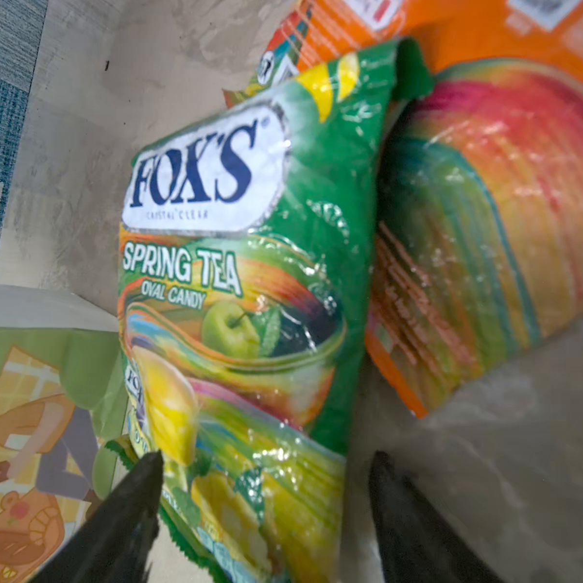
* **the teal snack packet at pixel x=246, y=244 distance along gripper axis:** 0.02 m
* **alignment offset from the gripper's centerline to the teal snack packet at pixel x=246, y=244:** 0.01 m to the left and 0.06 m up
